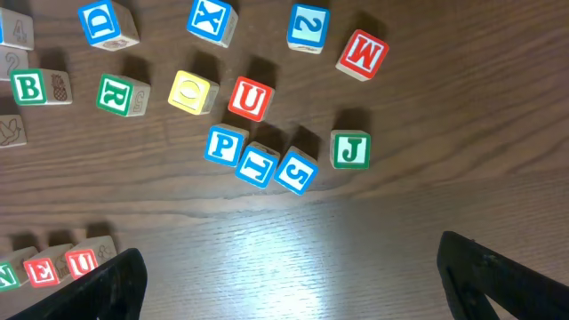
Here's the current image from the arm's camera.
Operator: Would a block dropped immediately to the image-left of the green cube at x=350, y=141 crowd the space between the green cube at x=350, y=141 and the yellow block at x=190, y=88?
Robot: yes
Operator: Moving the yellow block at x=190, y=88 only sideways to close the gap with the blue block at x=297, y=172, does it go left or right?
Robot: right
